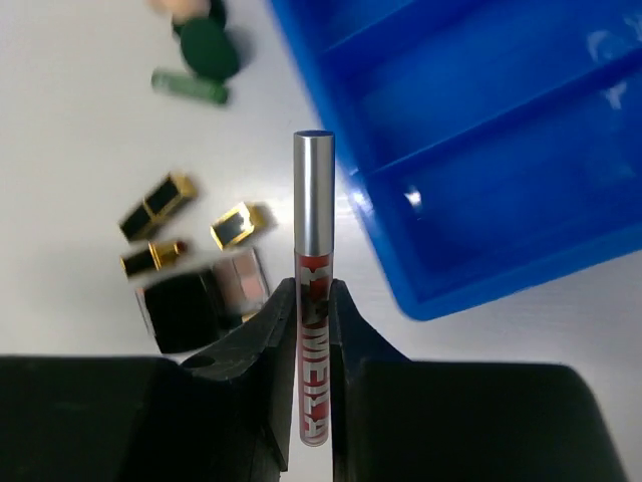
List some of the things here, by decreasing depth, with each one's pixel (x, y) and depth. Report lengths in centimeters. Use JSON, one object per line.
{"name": "black gold lipstick", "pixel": [156, 257], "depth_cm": 34.2}
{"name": "black gold lipstick", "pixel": [175, 191], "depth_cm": 33.0}
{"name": "green cylindrical tube", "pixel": [164, 80], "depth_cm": 32.9}
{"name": "black makeup compact", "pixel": [184, 312], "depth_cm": 32.6}
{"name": "dark green oval object", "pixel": [206, 48], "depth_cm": 31.2}
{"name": "blue plastic tray", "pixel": [488, 151], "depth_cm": 27.5}

